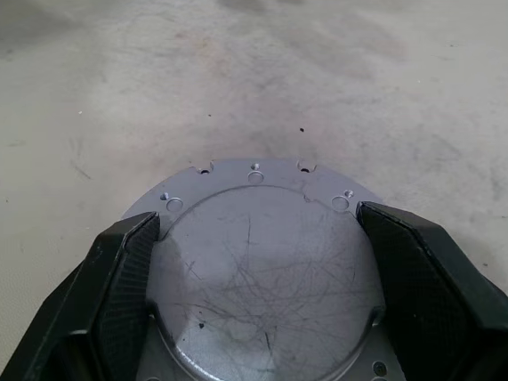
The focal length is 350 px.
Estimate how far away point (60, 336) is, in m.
0.06
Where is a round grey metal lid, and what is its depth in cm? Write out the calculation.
Position in the image: (263, 290)
Opposite edges: (149, 285), (377, 274)
Size in the image = sqrt((377 - 149)^2 + (285 - 274)^2) = 228 px
Real size: about 5.8 cm
Depth = focal length * real size / size in the image = 350 * 5.8 / 228 = 8.9 cm
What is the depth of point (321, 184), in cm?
11.1
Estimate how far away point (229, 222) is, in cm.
10.0
